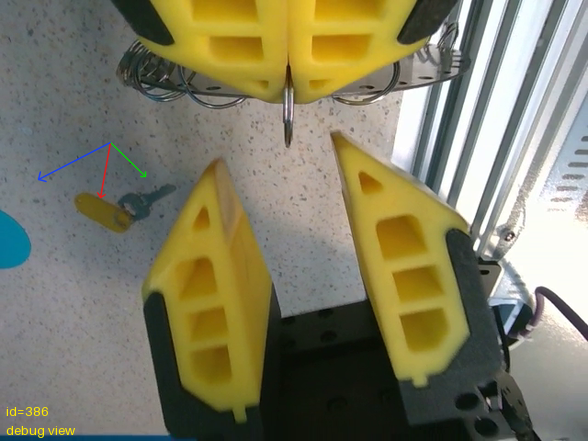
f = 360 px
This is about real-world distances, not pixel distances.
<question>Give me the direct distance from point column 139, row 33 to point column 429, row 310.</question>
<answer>8.9 cm</answer>
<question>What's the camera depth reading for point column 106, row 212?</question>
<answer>30.8 cm</answer>
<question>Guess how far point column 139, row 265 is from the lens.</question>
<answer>34.4 cm</answer>
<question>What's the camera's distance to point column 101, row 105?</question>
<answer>26.1 cm</answer>
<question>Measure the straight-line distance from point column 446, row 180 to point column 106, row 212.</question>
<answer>29.0 cm</answer>
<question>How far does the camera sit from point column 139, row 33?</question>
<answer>6.0 cm</answer>
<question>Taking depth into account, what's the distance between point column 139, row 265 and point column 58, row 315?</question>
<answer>12.3 cm</answer>
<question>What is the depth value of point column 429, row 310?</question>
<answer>9.4 cm</answer>
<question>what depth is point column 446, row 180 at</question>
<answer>30.0 cm</answer>
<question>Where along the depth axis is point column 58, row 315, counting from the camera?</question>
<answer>38.0 cm</answer>
